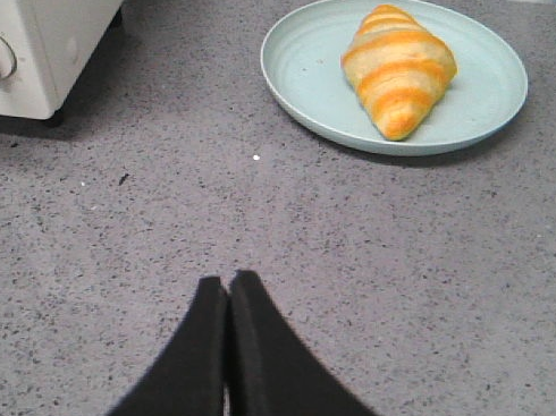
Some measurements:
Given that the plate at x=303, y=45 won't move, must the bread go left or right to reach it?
left

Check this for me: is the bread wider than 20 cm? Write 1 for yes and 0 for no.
0

